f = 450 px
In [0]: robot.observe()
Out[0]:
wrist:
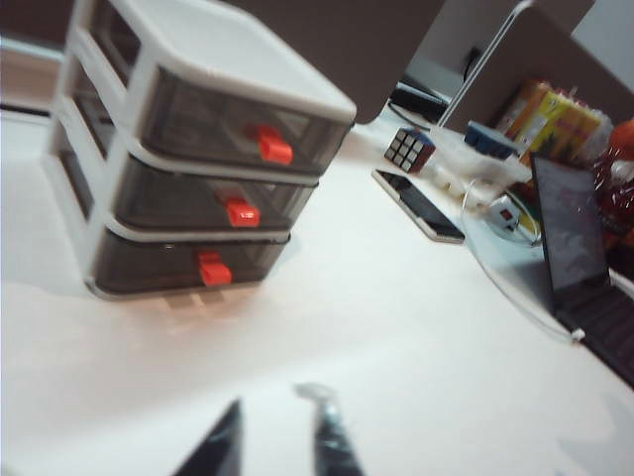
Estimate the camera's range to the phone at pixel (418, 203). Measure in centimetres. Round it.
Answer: 66 cm
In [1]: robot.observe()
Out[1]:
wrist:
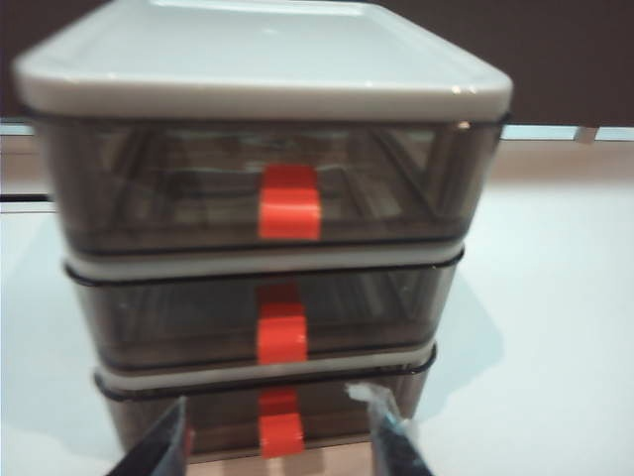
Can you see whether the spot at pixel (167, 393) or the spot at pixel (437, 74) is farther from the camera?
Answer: The spot at pixel (167, 393)
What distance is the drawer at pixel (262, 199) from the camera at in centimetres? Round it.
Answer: 12 cm
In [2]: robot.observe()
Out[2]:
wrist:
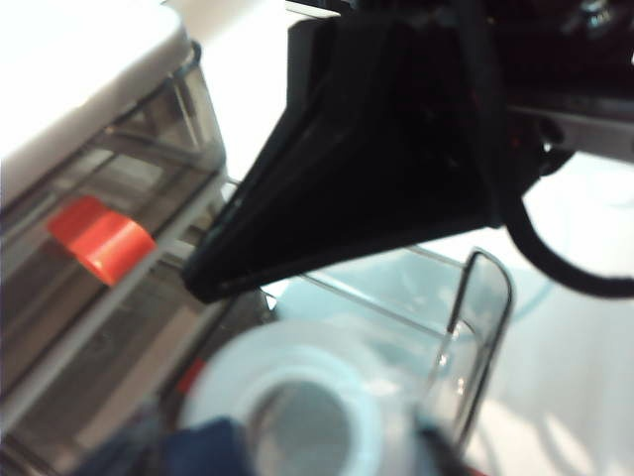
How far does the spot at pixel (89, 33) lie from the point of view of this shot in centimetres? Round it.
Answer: 13 cm
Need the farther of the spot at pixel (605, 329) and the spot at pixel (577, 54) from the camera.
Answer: The spot at pixel (605, 329)
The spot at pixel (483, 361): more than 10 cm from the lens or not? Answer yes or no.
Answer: Yes
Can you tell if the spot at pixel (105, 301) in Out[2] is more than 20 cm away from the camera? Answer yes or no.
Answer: No
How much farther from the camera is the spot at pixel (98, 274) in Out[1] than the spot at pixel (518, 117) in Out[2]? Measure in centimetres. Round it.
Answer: 3 cm
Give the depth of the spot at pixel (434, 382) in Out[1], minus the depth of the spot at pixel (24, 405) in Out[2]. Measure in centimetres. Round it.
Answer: 12 cm
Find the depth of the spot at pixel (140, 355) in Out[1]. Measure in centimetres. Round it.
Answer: 16 cm
